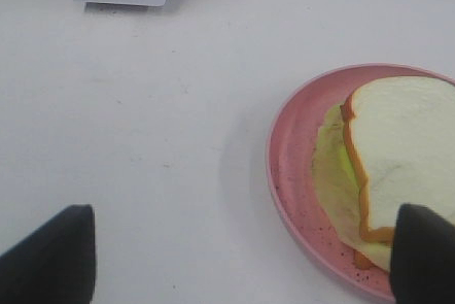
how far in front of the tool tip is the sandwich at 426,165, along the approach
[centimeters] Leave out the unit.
21.6
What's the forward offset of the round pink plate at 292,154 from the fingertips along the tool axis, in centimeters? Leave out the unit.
27.4
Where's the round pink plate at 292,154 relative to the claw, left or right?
right
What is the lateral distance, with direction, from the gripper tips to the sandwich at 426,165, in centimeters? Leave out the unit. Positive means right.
13.0
